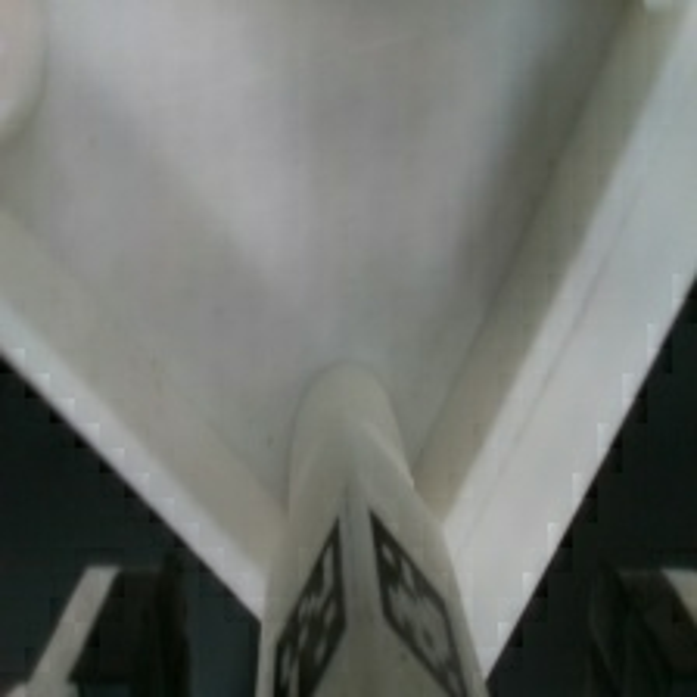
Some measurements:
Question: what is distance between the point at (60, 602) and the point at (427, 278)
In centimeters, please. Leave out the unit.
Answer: 12.4

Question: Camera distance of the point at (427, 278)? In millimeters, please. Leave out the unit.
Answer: 141

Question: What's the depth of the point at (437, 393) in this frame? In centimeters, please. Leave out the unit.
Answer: 14.7

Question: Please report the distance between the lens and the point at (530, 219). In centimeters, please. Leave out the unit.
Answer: 14.0

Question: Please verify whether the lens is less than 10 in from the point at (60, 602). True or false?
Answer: True.

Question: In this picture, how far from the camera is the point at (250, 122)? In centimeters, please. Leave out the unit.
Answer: 13.0

